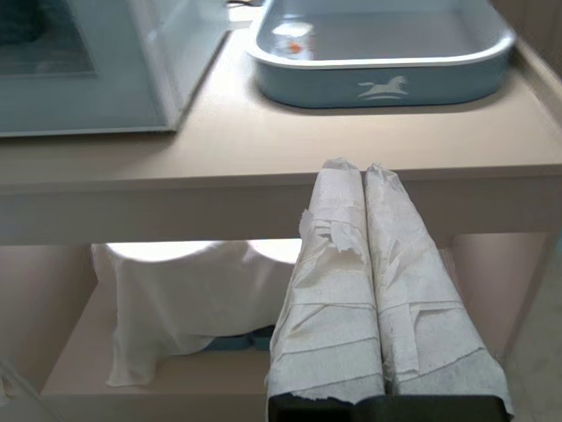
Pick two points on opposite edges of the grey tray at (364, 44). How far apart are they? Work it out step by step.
Actual size ≈ 32.7 cm
Opposite edges: (248, 50), (514, 38)
Apparent size = √((514 - 248)² + (50 - 38)²) = 266 px
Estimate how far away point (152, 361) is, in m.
0.825
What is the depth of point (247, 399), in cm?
81.1
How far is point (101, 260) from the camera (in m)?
0.810
